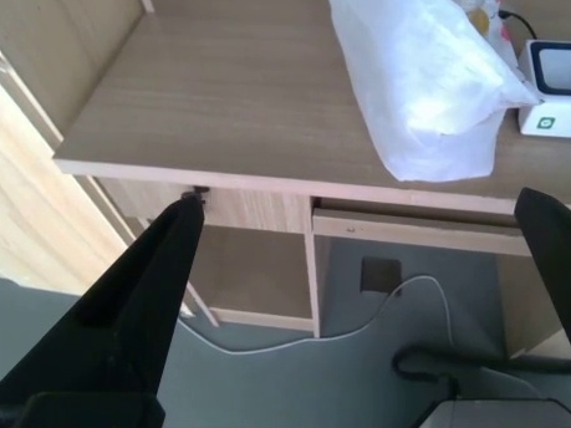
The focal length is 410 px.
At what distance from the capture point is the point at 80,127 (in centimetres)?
55.8

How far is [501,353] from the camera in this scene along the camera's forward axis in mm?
1023

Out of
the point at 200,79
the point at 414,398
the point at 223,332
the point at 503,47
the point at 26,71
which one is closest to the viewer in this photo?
the point at 503,47

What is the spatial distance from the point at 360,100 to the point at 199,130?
0.207m

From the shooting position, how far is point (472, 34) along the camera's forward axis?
0.347 metres

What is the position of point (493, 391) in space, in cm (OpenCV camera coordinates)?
(52.0, 44.6, 98.7)

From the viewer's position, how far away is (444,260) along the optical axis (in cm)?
118.5

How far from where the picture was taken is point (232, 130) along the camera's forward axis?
539 millimetres

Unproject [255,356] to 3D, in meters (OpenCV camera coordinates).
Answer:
(-0.077, 0.372, 1.076)

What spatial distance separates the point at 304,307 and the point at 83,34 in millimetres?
722

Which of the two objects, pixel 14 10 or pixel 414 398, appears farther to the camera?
pixel 414 398

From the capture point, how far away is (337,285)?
3.813ft

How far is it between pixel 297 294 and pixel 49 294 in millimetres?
736

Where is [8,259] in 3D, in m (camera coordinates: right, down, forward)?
(-0.637, 0.105, 0.997)

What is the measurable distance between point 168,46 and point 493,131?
488mm

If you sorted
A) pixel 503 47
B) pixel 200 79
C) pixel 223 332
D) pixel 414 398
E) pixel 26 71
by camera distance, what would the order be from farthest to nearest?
pixel 223 332, pixel 414 398, pixel 200 79, pixel 26 71, pixel 503 47

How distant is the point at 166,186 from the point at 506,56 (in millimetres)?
449

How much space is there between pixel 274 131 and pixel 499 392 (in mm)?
901

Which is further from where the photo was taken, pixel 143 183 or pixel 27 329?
pixel 27 329

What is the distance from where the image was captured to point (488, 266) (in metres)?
1.163

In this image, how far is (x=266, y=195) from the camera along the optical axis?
54.4 centimetres

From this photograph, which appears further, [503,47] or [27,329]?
[27,329]

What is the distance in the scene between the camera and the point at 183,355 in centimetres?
109.8
